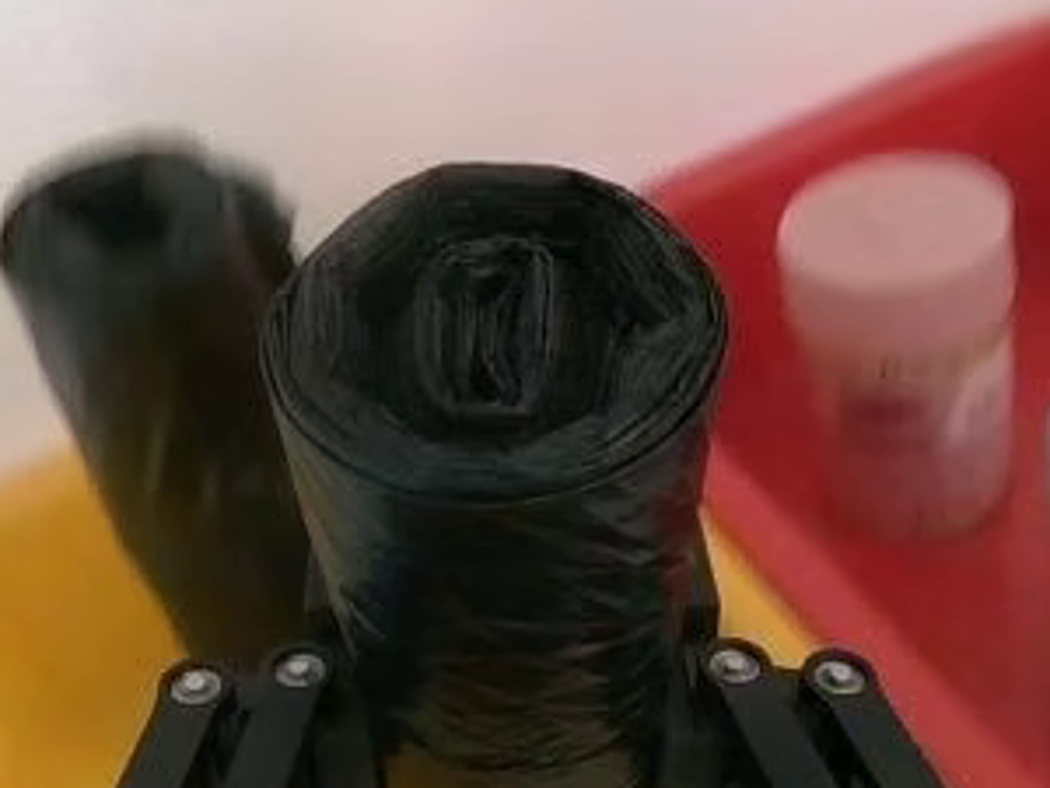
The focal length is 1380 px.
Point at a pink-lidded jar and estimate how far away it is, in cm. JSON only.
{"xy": [901, 239], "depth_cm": 30.5}
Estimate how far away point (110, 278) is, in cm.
21.8
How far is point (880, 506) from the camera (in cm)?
34.0
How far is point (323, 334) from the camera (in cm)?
13.0
